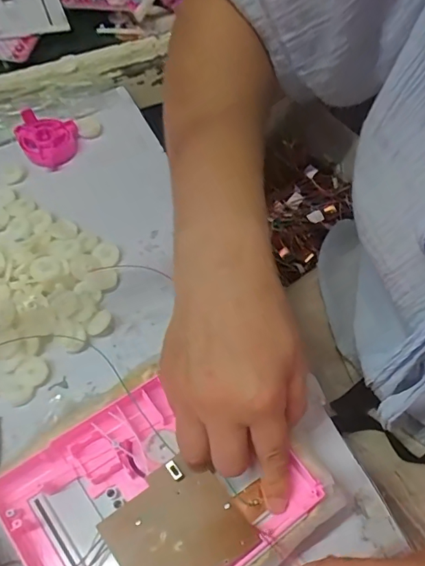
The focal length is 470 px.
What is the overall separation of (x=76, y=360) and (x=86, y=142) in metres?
0.240

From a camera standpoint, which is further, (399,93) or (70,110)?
(70,110)

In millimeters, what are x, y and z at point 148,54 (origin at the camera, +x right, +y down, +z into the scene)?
(-62, -236, 571)

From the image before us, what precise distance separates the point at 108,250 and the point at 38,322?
88mm

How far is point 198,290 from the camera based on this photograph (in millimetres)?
265

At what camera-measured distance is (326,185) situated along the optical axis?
35.00 inches

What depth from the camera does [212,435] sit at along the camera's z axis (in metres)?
0.251

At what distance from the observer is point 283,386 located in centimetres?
25.0

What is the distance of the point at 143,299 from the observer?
0.410 metres

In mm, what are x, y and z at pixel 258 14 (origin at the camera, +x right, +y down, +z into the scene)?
(33, -165, 328)

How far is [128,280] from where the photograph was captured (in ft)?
1.373

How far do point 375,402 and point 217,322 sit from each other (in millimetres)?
205

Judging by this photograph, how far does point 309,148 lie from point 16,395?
0.745 meters

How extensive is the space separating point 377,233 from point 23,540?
28.5 cm

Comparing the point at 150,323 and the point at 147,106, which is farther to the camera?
the point at 147,106

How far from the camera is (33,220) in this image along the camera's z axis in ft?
1.512

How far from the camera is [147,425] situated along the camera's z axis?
31.2 centimetres

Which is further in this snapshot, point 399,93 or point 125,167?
point 125,167

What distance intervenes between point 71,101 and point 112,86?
47 millimetres

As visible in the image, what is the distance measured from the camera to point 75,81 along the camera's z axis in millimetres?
552

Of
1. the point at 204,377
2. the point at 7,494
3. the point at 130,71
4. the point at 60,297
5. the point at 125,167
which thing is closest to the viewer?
the point at 204,377

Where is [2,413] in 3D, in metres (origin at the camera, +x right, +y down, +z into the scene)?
(-0.154, 0.101, 0.362)

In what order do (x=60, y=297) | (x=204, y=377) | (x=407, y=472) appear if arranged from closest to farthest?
(x=204, y=377) → (x=407, y=472) → (x=60, y=297)
